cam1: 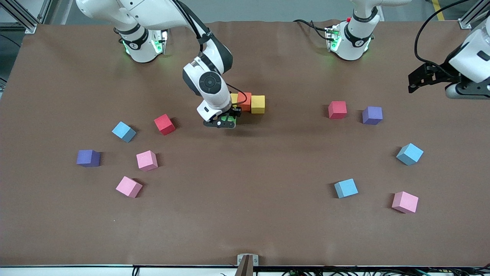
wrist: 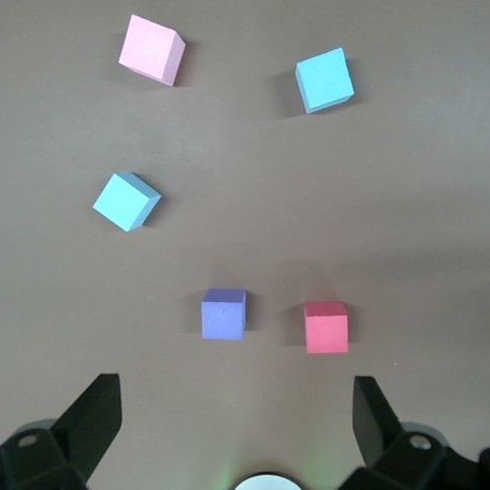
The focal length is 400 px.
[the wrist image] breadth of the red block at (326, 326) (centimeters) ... 6.3
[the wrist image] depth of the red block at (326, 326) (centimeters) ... 58.1
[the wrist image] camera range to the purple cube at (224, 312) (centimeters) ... 58.6
